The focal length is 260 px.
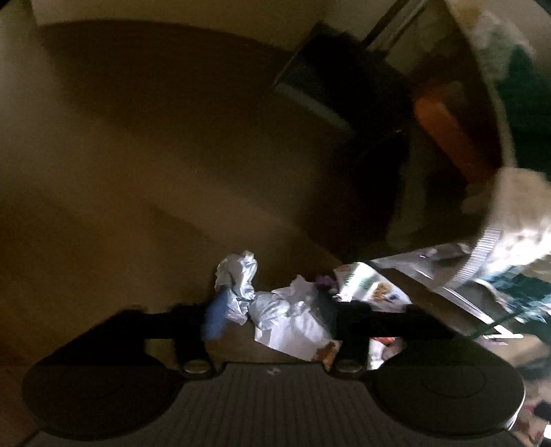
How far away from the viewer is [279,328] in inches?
13.94

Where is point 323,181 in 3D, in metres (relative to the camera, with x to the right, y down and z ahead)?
(0.092, -0.091, 0.452)

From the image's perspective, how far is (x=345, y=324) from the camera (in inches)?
3.30

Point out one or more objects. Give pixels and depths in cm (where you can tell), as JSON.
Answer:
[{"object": "shiny snack wrapper", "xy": [372, 289], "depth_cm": 33.2}, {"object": "crumpled paper", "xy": [285, 316]}]

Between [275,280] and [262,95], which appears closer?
[275,280]

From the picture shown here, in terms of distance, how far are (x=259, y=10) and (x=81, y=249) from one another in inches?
21.33

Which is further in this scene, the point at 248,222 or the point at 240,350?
the point at 248,222

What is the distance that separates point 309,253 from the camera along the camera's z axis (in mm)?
413

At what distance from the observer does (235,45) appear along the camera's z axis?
0.453m

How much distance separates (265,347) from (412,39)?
0.676 meters

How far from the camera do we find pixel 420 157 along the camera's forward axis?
0.382 m

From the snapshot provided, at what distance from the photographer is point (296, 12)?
37.7cm

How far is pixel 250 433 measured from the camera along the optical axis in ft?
0.132

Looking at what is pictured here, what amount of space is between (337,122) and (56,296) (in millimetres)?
594

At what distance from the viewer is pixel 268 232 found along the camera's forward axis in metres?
0.397

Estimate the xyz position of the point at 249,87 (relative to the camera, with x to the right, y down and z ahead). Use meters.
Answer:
(-0.045, -0.279, 0.443)

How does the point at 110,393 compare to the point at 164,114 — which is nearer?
the point at 110,393

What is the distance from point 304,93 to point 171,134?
10.97 inches
